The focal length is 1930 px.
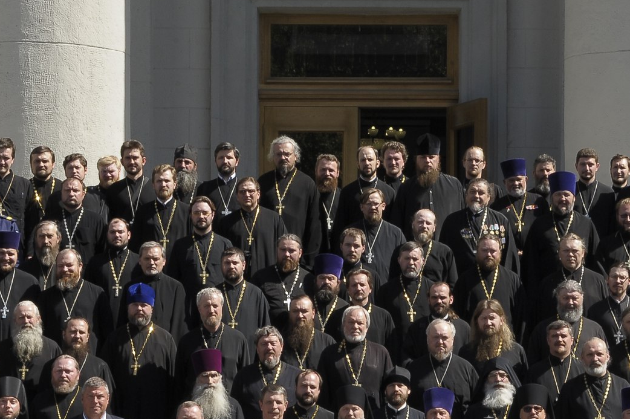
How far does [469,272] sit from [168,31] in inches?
211

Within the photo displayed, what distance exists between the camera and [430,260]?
13.5m

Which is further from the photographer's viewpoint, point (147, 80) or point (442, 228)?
point (147, 80)

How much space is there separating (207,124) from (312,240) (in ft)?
11.8

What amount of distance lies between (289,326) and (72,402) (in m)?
1.61

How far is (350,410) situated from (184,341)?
4.52 ft

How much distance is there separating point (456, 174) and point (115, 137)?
13.1 feet

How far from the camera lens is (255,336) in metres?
13.0

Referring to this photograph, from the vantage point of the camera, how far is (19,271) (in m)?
13.3

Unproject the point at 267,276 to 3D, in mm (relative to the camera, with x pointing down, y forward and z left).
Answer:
(464, 13512, 330)

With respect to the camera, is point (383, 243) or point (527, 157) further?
point (527, 157)

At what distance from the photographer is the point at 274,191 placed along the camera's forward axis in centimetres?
1464

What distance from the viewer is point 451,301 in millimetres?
12916

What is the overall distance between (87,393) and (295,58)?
274 inches

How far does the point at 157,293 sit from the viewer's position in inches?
519

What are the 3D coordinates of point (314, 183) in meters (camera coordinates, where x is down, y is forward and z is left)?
(-0.20, 14.89, 0.00)

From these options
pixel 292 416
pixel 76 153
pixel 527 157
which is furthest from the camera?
pixel 527 157

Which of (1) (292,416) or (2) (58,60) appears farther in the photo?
(2) (58,60)

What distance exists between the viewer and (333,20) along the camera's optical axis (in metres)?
18.2

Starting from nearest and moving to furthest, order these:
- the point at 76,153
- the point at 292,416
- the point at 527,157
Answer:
the point at 292,416
the point at 76,153
the point at 527,157

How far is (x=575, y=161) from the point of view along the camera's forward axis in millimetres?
15273

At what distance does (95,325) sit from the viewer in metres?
13.2

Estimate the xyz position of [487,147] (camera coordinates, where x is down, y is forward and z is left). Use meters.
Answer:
(-0.56, 17.50, -1.56)
